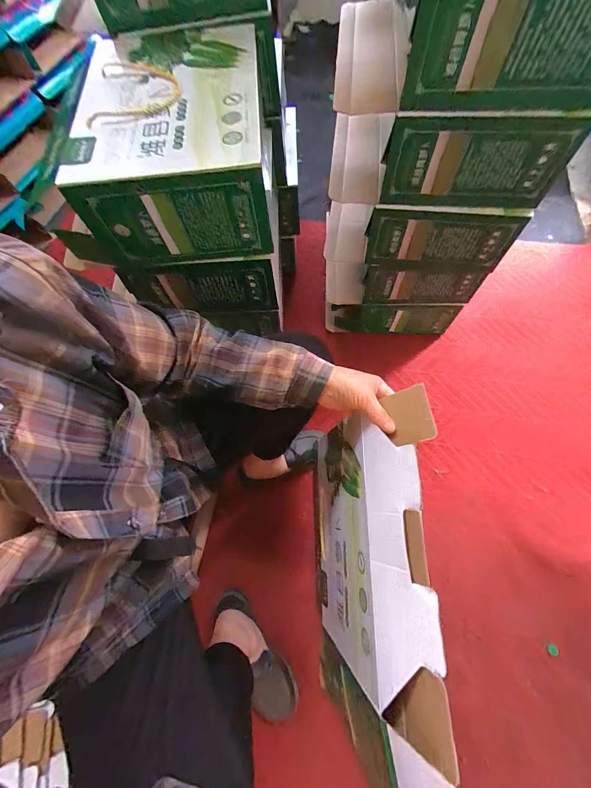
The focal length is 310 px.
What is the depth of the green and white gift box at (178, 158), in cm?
50.6
